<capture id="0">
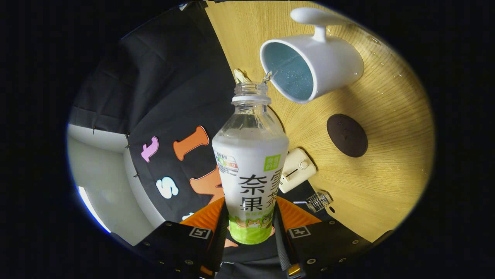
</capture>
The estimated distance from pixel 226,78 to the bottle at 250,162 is 100 cm.
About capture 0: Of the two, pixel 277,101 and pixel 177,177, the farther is pixel 177,177.
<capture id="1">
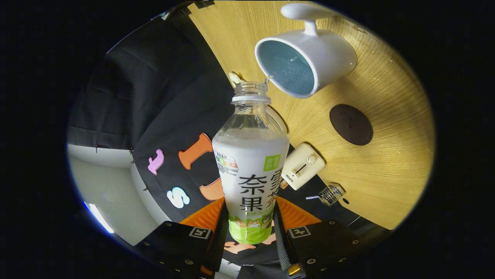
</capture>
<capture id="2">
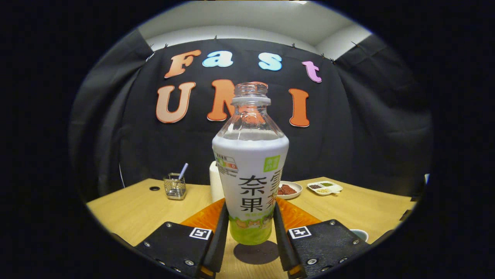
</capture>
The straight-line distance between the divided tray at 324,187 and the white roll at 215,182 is 49 cm.
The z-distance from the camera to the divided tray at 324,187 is 49 cm.
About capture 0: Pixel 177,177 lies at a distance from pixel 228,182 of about 92 cm.
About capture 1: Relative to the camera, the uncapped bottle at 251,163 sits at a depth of 8 cm.
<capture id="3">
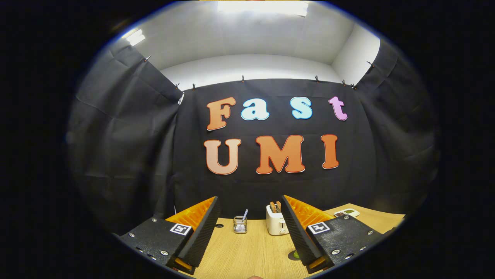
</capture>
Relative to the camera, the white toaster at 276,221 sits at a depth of 49 cm.
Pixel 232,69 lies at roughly 173 cm from the camera.
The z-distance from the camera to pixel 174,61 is 186 cm.
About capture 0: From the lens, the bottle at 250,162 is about 8 cm away.
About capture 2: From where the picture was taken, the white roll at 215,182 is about 37 cm away.
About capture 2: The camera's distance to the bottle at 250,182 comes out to 9 cm.
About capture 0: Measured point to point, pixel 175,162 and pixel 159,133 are 36 cm apart.
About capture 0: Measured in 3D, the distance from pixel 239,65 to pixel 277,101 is 30 cm.
